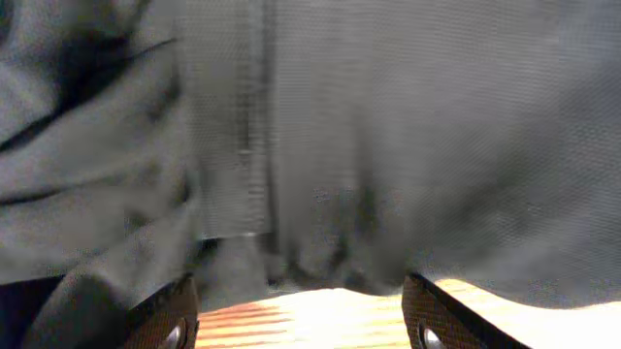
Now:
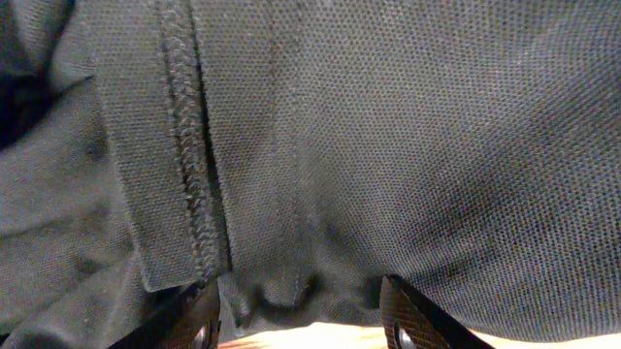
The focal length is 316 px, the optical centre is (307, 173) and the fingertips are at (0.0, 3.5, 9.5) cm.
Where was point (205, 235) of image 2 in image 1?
[257, 189]
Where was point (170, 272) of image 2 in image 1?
[223, 224]
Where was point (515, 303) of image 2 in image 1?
[537, 275]
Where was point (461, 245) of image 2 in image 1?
[489, 214]
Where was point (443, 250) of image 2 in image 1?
[471, 223]
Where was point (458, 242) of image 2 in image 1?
[486, 211]
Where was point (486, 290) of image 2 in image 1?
[509, 263]
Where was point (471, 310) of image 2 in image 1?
[494, 280]
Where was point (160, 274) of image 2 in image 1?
[214, 225]
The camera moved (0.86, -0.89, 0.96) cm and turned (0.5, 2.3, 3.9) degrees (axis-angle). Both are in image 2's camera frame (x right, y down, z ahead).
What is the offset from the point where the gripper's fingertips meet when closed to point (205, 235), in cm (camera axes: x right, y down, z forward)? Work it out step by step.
In image 1: (257, 189)
Lens distortion: small
Corrected for the turn = (257, 189) rotated by (-0.5, -2.3, -3.9) degrees = (245, 196)
Parallax in x = 245 - 205 = 40 px
Pixels from centre = 245 - 307 = -62 px
Depth = (focal length · move right - pixels from centre · move ahead) / parallax = (316 · 0.86 - (-62) · 0.96) / 40 = (271.76 - (-59.52)) / 40 = 331.28 / 40 = 8.3 cm
Right of the camera = (x - centre x) · depth / focal length = (205 - 307) · 8.3 / 316 = -2.7 cm
Down from the camera = (y - centre y) · depth / focal length = (235 - 173) · 8.3 / 316 = 1.6 cm
Offset = (right, down, depth) - fingertips = (-2.7, 1.6, 8.3) - (0.0, 3.5, 9.5) = (-2.7, -1.9, -1.2) cm
Between the fingers? no
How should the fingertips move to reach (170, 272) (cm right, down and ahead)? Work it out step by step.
In image 1: (223, 224)
Lens distortion: small
Corrected for the turn = (223, 224) rotated by (-0.5, -2.3, -3.9) degrees = (213, 234)
Parallax in x = 213 - 170 = 43 px
Pixels from centre = 213 - 307 = -94 px
Depth = (focal length · move right - pixels from centre · move ahead) / parallax = (316 · 0.86 - (-94) · 0.96) / 43 = (271.76 - (-90.24)) / 43 = 362 / 43 = 8.4 cm
Right of the camera = (x - centre x) · depth / focal length = (170 - 307) · 8.4 / 316 = -3.6 cm
Down from the camera = (y - centre y) · depth / focal length = (272 - 173) · 8.4 / 316 = 2.6 cm
Offset = (right, down, depth) - fingertips = (-3.6, 2.6, 8.4) - (0.0, 3.5, 9.5) = (-3.6, -0.9, -1.1) cm
Between the fingers? maybe
